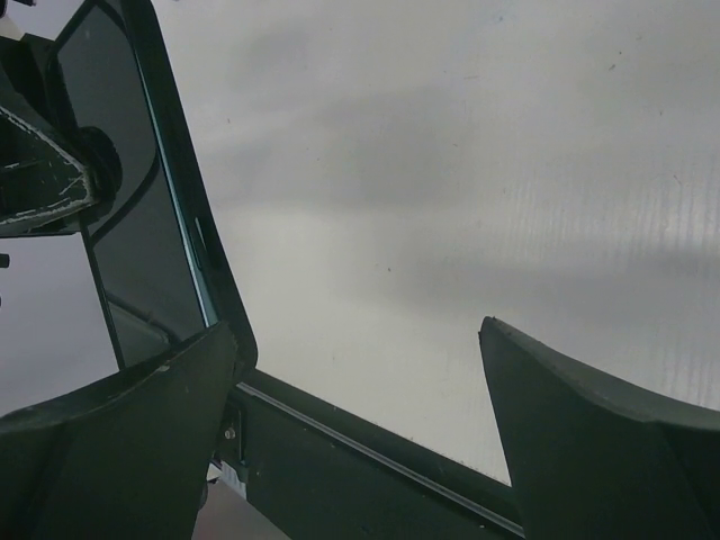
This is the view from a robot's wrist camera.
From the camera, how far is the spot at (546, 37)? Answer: 25.0 centimeters
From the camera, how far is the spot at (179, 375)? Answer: 10.3 centimeters
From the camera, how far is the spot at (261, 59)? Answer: 43.3 centimeters
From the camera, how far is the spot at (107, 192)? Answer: 17.4 centimeters
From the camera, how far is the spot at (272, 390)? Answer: 46.4 centimeters
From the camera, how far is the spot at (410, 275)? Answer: 33.0 centimeters
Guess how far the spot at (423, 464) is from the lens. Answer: 33.6 centimeters
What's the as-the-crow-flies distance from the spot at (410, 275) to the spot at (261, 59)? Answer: 27.4 centimeters
